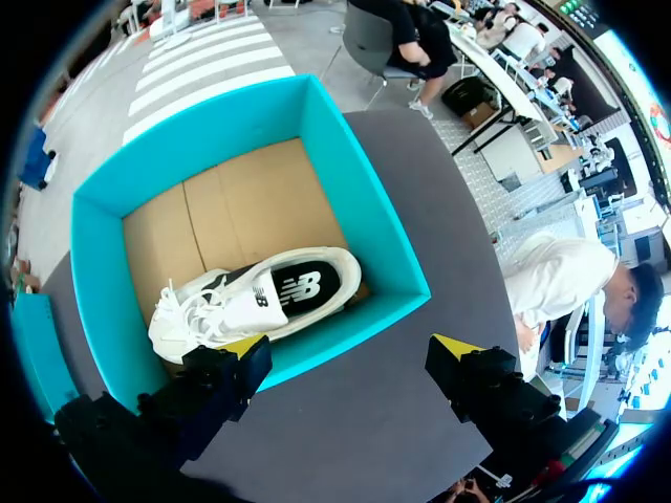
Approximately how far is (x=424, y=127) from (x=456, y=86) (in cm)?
181.4

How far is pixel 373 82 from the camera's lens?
144.3cm

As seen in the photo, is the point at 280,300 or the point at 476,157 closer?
the point at 280,300

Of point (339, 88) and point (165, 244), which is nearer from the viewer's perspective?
point (165, 244)

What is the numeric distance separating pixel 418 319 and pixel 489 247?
24.8 cm

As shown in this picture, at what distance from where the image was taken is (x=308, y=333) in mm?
244

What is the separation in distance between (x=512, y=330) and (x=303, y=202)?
0.555 metres

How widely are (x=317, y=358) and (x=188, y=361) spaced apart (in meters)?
0.117

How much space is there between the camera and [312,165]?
32.5 cm

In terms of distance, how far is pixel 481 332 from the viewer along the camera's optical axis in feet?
1.262

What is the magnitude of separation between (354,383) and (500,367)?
289 mm

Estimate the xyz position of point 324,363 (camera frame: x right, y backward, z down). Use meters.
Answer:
(-0.037, -0.295, 0.153)

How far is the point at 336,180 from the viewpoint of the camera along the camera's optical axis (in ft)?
0.900

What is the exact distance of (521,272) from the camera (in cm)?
57.8

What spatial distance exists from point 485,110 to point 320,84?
6.574 ft

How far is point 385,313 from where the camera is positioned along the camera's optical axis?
0.198m

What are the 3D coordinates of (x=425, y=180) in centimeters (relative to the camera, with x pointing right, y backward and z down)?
(14.7, -39.8, -15.2)

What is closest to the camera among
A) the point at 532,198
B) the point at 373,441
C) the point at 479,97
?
the point at 373,441

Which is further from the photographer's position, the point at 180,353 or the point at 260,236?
the point at 260,236

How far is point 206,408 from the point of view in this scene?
1.75 inches

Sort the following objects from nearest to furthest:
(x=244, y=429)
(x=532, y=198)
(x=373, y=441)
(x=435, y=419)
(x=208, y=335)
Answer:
(x=208, y=335)
(x=244, y=429)
(x=373, y=441)
(x=435, y=419)
(x=532, y=198)

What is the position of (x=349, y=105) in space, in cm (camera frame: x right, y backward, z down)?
(-0.4, -133.5, -111.4)

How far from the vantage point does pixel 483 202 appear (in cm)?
150.8
